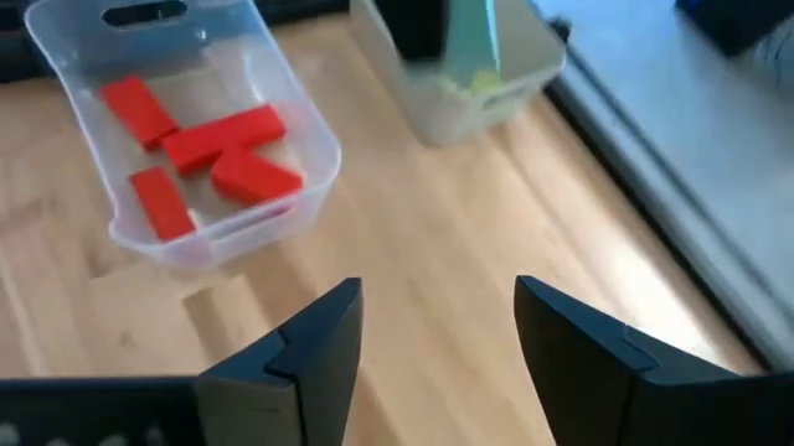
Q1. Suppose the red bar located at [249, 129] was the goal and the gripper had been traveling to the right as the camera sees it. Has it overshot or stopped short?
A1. Overshot

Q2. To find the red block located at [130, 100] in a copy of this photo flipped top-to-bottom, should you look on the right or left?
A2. Left

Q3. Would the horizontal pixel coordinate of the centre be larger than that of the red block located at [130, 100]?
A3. Yes

